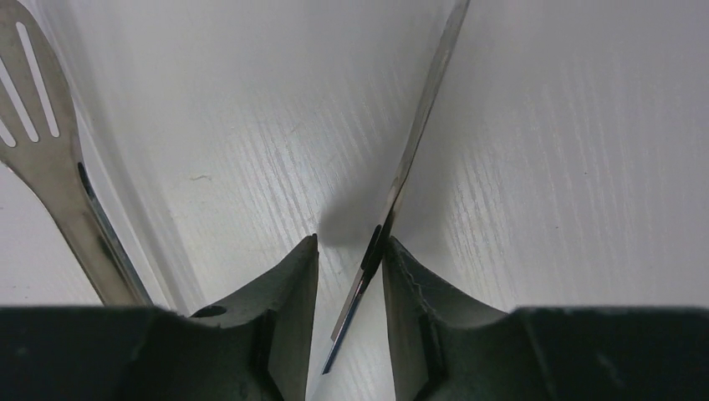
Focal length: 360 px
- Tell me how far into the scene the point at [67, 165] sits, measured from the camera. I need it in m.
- 0.152 m.
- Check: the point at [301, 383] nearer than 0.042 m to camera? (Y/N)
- N.
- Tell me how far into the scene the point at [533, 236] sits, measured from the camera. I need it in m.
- 0.142 m.
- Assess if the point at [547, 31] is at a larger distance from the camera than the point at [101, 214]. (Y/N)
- N.
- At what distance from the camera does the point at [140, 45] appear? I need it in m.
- 0.141 m.
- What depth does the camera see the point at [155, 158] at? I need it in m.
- 0.157 m.
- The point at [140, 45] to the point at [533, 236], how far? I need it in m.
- 0.172 m.
